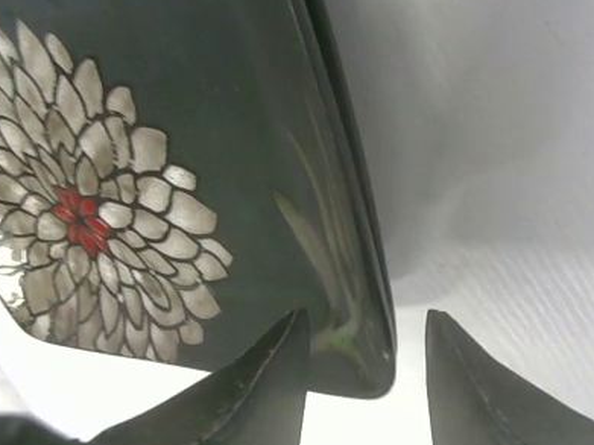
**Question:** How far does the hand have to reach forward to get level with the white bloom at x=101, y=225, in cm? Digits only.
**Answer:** 7.7

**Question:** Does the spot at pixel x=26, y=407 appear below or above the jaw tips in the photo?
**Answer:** below

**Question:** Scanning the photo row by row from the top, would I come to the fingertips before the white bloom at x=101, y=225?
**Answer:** no

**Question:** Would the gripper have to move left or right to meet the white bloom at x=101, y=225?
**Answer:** left

